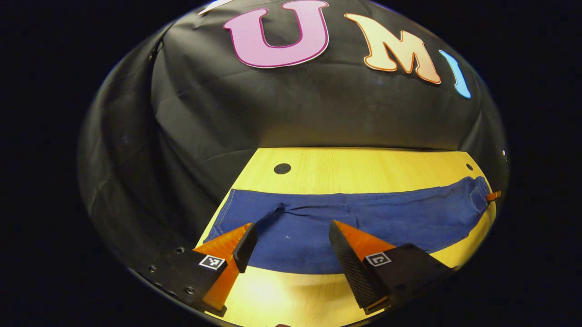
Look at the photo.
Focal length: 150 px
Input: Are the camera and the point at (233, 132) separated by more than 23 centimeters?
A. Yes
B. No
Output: A
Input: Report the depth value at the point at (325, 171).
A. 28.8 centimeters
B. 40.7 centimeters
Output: B
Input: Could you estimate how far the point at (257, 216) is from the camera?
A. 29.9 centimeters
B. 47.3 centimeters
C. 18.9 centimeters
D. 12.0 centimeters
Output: A
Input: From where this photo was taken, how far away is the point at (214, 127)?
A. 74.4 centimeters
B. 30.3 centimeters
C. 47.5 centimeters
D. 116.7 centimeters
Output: C
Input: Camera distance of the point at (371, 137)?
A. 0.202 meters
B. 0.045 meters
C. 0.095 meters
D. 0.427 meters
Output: D
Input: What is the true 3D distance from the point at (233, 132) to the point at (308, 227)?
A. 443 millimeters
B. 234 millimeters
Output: A
